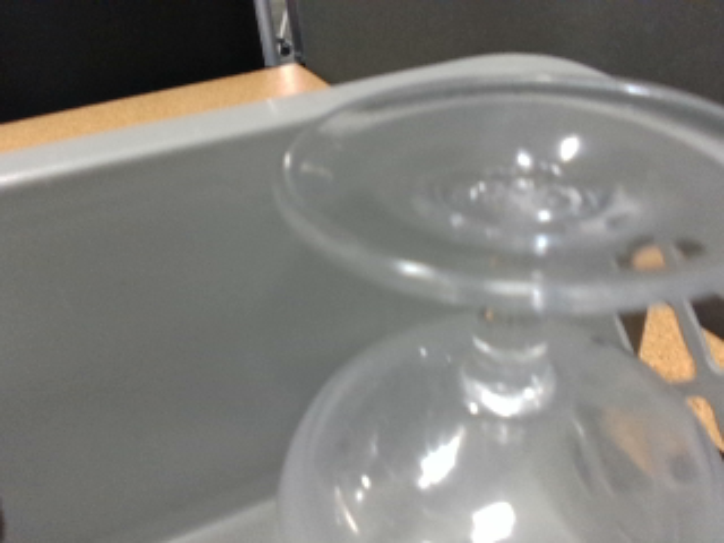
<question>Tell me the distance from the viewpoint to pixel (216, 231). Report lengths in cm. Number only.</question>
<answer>16.6</answer>
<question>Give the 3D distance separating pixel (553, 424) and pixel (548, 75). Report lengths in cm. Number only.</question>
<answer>9.3</answer>
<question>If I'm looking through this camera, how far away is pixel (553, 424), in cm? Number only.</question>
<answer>11.2</answer>
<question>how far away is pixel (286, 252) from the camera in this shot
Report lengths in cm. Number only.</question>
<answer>17.7</answer>
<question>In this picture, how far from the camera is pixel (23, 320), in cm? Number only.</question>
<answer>15.7</answer>
